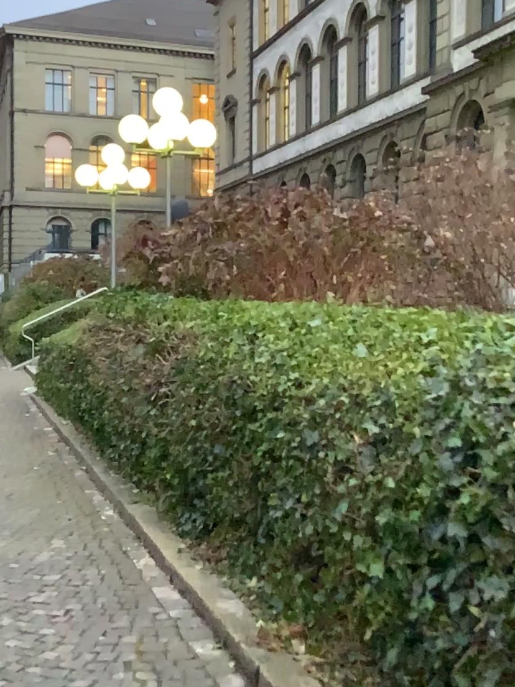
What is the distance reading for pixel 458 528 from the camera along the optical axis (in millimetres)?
2982

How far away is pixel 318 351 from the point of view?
4.64 m

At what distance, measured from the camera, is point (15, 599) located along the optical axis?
16.1ft

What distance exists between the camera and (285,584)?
14.0ft

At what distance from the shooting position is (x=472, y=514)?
294 cm

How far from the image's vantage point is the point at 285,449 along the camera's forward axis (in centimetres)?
444

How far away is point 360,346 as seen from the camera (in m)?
4.33

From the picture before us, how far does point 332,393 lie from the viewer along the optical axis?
412 cm

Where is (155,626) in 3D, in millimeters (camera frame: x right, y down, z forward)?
(-446, 1249, 4462)

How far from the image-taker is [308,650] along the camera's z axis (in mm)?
3832
